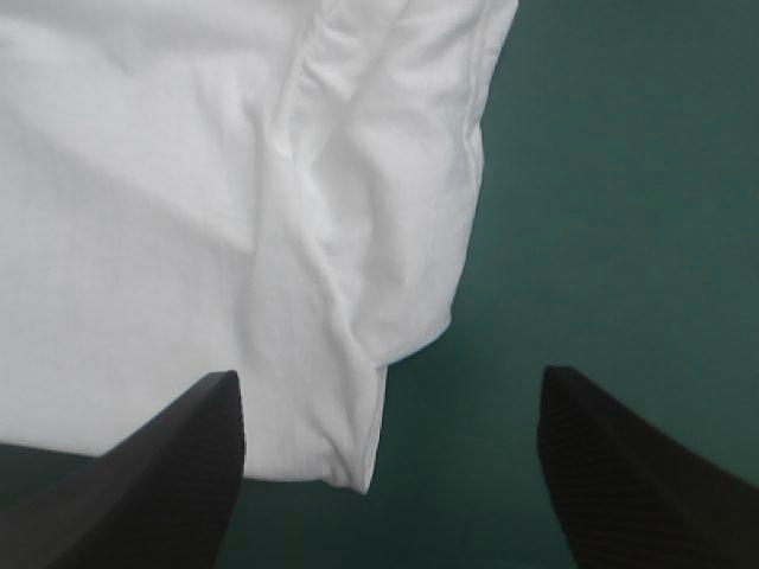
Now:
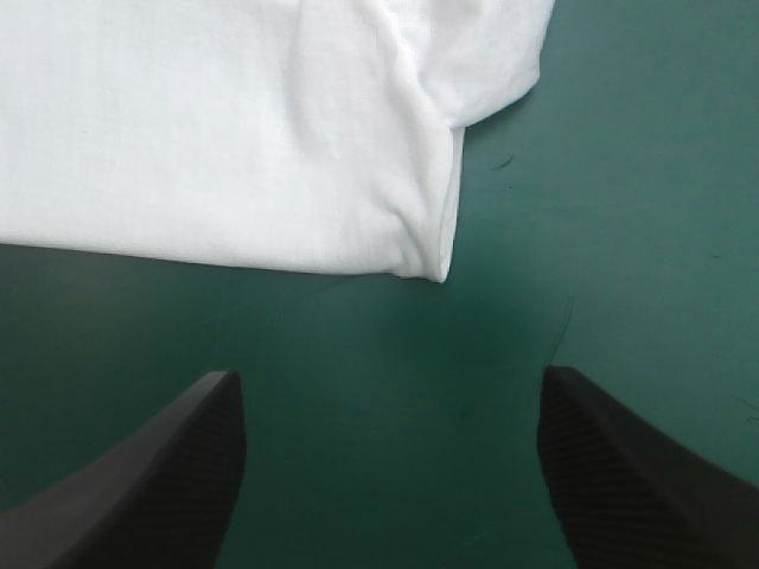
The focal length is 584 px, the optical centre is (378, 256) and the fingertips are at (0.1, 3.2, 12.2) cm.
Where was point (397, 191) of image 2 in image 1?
[329, 417]
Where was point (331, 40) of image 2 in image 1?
[279, 284]
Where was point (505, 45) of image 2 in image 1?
[422, 307]
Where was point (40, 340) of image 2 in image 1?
out of view
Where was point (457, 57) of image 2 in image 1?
[383, 317]
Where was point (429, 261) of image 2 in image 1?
[354, 478]
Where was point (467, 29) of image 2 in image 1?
[392, 295]
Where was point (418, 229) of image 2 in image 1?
[345, 454]
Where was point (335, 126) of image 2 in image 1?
[277, 350]
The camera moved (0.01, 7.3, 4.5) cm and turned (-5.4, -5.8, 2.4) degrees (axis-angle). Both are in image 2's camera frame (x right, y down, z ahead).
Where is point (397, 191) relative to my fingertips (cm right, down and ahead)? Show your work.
In image 1: (329, 417)
Lens distortion: small
Corrected for the turn = (329, 417) rotated by (5.4, 5.8, -2.4) degrees = (394, 359)
Shift in y = 359 − 191 = 168 px
Pixels from centre = 359 − 256 = 103 px
Depth = (focal length × move down − pixels from centre × move ahead) ÷ shift = (584 × 7.3 − 103 × 4.5) ÷ 168 = (4263.2 − 463.5) ÷ 168 = 3799.7 ÷ 168 = 22.6 cm
Right of the camera = (x − centre x) × depth ÷ focal length = (397 − 378) × 22.6 ÷ 584 = 0.7 cm
Down from the camera = (y − centre y) × depth ÷ focal length = (191 − 256) × 22.6 ÷ 584 = -2.5 cm
From the fingertips = (right, down, depth) − fingertips = (0.7, -2.5, 22.6) − (0.1, 3.2, 12.2) = (0.6, -5.7, 10.4) cm
Between the fingers? no
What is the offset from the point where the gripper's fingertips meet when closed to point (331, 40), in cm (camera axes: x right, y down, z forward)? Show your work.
In image 1: (279, 284)
Lens distortion: small
Corrected for the turn = (279, 284) rotated by (5.4, 5.8, -2.4) degrees = (339, 232)
Shift in y = 232 − 40 = 192 px
Pixels from centre = 232 − 256 = -24 px
Depth = (focal length × move down − pixels from centre × move ahead) ÷ shift = (584 × 7.3 − (-24) × 4.5) ÷ 192 = (4263.2 − (-108)) ÷ 192 = 4371.2 ÷ 192 = 22.8 cm
Right of the camera = (x − centre x) × depth ÷ focal length = (331 − 378) × 22.8 ÷ 584 = -1.8 cm
Down from the camera = (y − centre y) × depth ÷ focal length = (40 − 256) × 22.8 ÷ 584 = -8.4 cm
From the fingertips = (right, down, depth) − fingertips = (-1.8, -8.4, 22.8) − (0.1, 3.2, 12.2) = (-1.9, -11.6, 10.6) cm
Between the fingers? no
